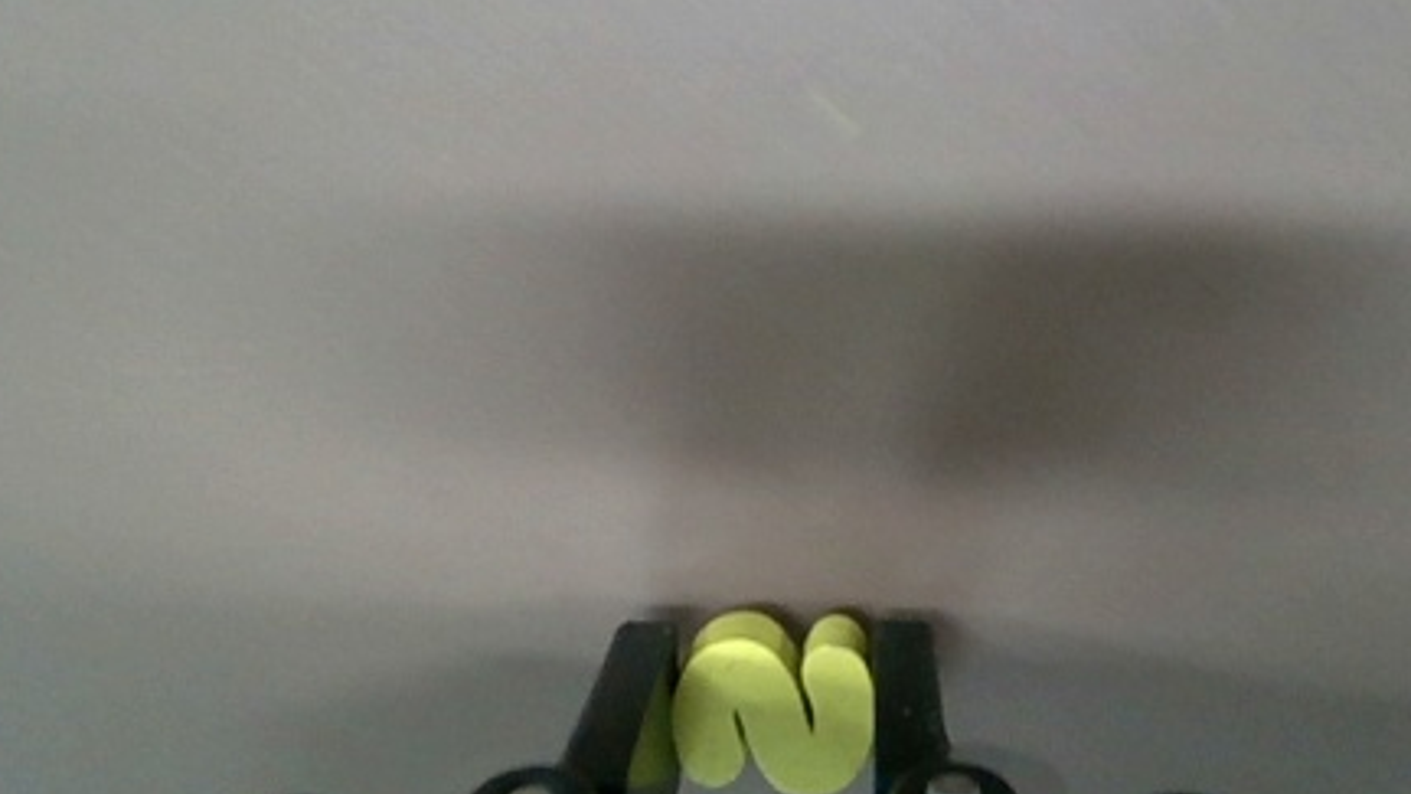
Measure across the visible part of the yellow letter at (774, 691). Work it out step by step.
True span ≈ 1.8 cm
Edge pixels: (771, 781), (777, 624)
Span in pixels = sqrt((777 - 771)^2 + (781 - 624)^2) = 157 px
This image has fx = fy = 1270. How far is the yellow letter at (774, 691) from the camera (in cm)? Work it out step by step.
Distance from the camera = focal length * true span / span in pixels = 1270 * 1.8 / 157 = 14.6 cm
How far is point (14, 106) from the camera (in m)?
0.159
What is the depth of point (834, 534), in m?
0.160
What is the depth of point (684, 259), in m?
0.156
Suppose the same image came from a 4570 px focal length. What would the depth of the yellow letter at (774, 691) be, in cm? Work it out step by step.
Distance from the camera = focal length * true span / span in pixels = 4570 * 1.8 / 157 = 52.4 cm
